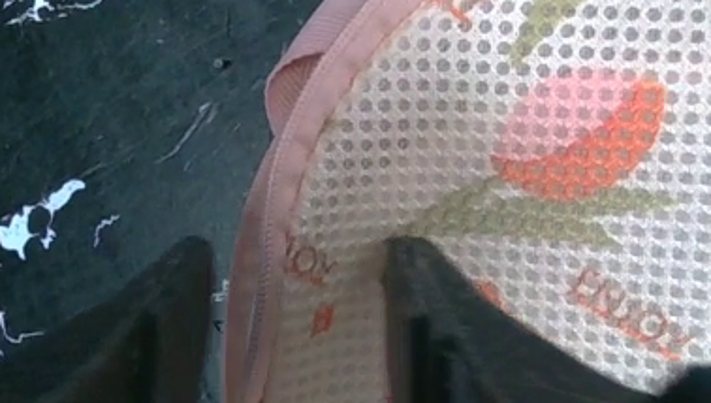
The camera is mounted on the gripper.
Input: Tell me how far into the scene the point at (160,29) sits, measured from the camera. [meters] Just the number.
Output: 0.181
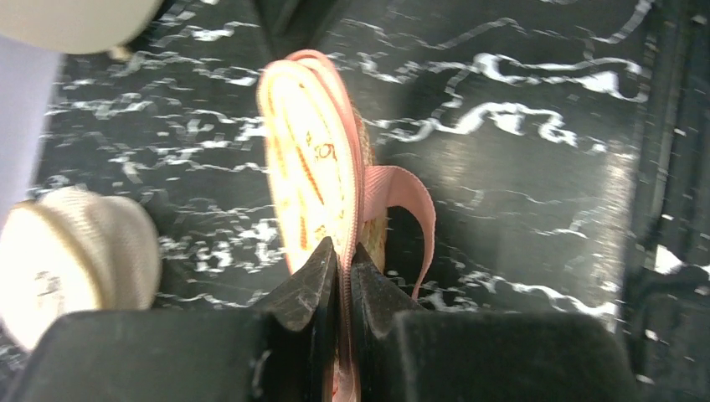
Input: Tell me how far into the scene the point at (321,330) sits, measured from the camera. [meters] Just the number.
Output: 0.080
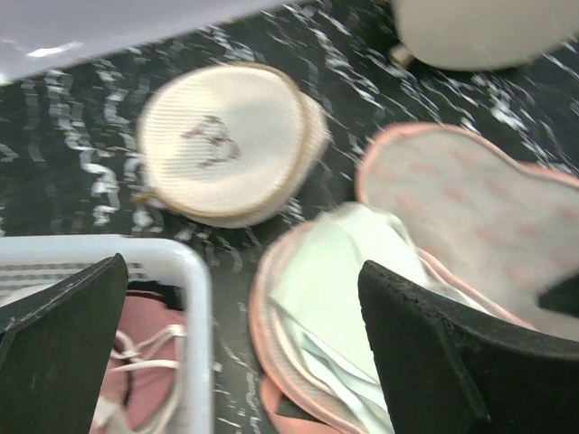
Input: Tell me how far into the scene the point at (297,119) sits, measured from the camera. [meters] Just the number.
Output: 0.335
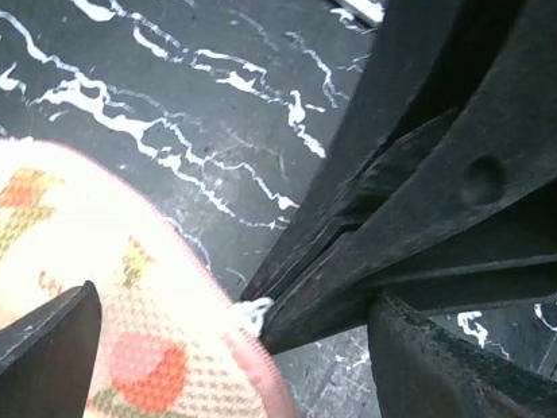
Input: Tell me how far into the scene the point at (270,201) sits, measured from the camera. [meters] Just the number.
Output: 0.341
